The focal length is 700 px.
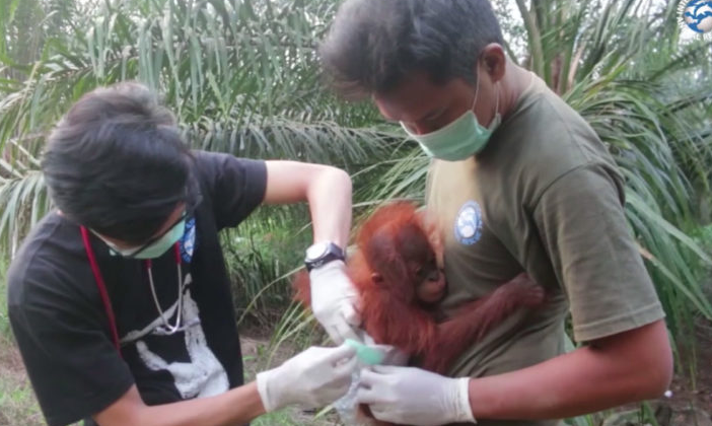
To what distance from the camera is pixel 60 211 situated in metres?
1.38

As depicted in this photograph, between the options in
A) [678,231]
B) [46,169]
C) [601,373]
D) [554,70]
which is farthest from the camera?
[554,70]

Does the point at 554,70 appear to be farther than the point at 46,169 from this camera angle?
Yes

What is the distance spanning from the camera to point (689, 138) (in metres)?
3.01

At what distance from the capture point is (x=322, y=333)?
2.77m

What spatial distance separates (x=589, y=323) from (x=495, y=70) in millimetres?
422

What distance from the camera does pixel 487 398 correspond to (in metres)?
1.15

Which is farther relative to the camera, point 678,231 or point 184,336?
point 678,231

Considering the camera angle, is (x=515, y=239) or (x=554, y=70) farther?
(x=554, y=70)

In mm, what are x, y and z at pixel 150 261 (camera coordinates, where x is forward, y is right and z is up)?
(1539, -454, -106)

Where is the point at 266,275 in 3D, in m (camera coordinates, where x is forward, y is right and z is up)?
(5.43, -0.70, -0.49)

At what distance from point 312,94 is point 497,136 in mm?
2683

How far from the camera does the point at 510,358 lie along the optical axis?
123cm

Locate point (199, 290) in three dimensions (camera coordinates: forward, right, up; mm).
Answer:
(1690, -380, -188)

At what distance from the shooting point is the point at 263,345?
4684 mm

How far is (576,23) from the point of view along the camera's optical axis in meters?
3.37

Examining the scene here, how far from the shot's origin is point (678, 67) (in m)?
3.54

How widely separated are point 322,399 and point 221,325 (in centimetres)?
43

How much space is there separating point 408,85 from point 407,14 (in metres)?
0.11

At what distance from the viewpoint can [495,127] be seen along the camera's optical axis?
1155 millimetres

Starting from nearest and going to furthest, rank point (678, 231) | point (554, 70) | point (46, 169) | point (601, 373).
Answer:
point (601, 373), point (46, 169), point (678, 231), point (554, 70)

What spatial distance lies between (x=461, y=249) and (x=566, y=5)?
2.66 m

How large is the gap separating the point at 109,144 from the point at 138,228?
0.17 metres
